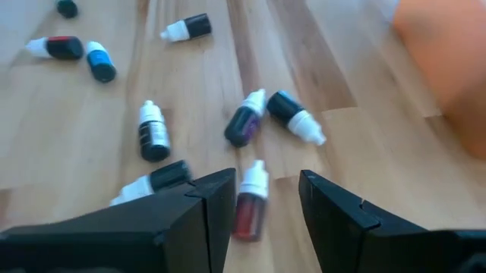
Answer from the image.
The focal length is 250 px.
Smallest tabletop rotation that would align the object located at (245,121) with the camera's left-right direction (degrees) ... 61°
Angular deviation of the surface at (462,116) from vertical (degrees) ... 4°
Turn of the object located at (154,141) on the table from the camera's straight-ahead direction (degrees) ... 12°
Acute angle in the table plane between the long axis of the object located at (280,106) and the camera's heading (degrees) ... 34°
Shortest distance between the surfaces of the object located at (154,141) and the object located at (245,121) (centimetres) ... 3.7 cm
